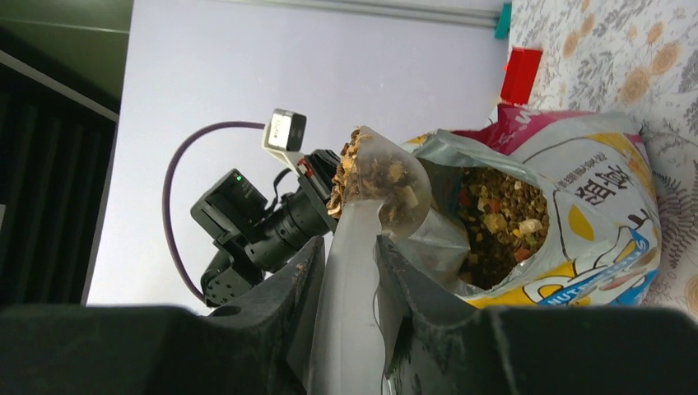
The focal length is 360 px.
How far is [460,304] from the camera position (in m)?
0.080

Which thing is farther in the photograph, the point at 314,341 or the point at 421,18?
the point at 421,18

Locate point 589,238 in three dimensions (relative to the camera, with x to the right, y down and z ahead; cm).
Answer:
(13.4, 2.1, 19.9)

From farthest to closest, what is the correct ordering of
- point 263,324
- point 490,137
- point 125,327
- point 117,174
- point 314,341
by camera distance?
point 117,174, point 490,137, point 314,341, point 263,324, point 125,327

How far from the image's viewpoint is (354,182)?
185mm

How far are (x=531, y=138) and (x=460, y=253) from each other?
0.456 feet

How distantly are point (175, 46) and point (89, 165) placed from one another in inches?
68.73

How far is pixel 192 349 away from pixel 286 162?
0.352 metres

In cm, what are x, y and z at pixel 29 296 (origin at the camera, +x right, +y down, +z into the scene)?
(-179.8, 53.0, 196.0)

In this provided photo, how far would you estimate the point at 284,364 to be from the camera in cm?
6.8

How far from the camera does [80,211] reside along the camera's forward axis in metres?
2.169

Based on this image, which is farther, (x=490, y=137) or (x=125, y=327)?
(x=490, y=137)

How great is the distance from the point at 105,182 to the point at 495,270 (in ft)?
8.571

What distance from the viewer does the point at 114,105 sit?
2.101 meters

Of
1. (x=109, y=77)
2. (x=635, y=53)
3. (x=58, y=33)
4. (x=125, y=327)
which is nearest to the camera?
(x=125, y=327)

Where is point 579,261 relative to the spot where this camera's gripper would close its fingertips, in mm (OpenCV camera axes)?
(143, 19, 71)

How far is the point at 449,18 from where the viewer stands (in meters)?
0.884

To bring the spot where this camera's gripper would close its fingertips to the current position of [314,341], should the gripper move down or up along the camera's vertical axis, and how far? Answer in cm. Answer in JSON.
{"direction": "down", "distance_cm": 2.6}

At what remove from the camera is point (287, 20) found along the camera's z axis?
35.58 inches

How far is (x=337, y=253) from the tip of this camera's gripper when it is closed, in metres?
0.009

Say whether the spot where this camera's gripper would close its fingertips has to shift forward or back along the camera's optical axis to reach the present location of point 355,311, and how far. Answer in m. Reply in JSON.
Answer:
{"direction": "back", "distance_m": 0.030}

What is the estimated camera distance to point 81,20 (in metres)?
1.242

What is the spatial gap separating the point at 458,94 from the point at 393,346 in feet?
2.919

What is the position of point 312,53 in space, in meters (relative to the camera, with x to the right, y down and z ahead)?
(-0.101, -0.372, 0.896)

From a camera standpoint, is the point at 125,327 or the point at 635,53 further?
the point at 635,53

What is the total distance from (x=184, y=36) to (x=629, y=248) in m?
1.015

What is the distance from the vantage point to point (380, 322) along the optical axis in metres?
0.117
